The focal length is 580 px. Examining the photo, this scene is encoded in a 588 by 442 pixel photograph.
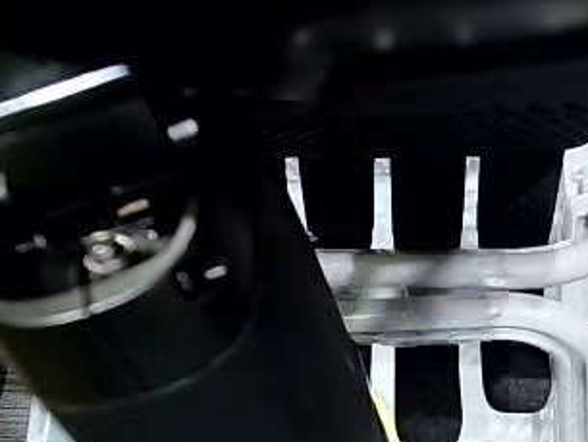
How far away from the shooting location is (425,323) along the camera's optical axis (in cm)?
9.3

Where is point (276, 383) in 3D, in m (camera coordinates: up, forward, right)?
(-0.017, 0.059, -0.002)

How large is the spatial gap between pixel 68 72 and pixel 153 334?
0.02m

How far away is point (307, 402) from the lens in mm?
62

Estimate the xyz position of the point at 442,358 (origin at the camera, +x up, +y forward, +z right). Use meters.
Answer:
(-0.030, 0.122, 0.032)

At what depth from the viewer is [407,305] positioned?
93 millimetres

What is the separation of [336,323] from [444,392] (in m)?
0.07

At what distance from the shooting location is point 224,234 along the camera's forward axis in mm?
55

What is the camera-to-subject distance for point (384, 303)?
0.10m

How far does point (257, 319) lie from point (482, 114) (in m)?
0.03

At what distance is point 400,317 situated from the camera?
94mm

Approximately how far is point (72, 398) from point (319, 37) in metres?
0.04

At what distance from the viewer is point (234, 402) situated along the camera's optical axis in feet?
0.19

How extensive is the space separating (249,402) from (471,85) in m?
0.04

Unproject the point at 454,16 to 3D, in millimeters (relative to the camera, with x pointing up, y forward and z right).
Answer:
(16, 50, 13)

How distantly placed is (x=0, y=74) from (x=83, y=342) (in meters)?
0.02

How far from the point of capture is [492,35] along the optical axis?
51 millimetres

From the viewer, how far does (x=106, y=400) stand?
0.06 metres
